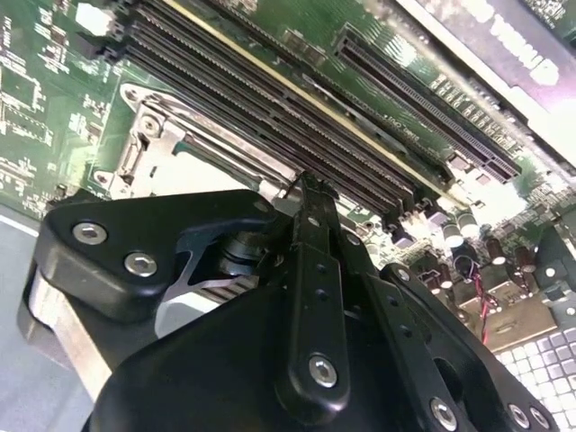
the point at (513, 180) vs the point at (276, 58) farther ... The point at (513, 180).
3D dist the point at (276, 58) to the point at (513, 180) ... 11.3cm.
nearer of the point at (165, 14) and the point at (458, 333) ... The point at (458, 333).
